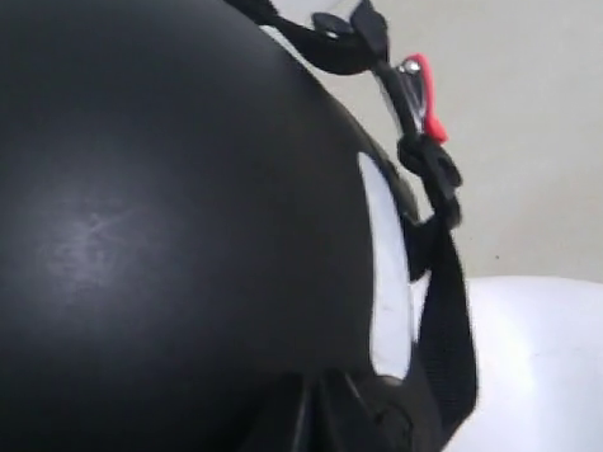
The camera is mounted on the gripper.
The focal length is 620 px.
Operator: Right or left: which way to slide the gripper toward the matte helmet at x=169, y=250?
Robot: left
